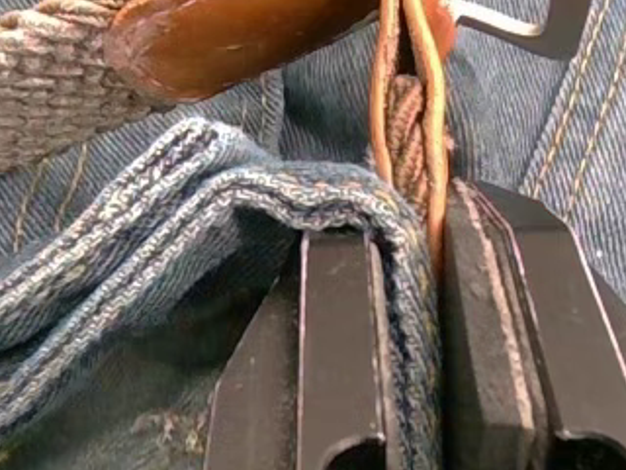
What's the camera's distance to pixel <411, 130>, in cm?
8.8 centimeters
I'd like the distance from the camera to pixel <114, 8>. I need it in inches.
3.8 inches
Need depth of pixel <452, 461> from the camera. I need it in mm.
65 millimeters
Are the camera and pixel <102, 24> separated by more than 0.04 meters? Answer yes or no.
yes
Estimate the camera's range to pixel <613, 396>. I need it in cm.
5.9 centimeters
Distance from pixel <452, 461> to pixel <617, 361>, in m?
0.016 meters
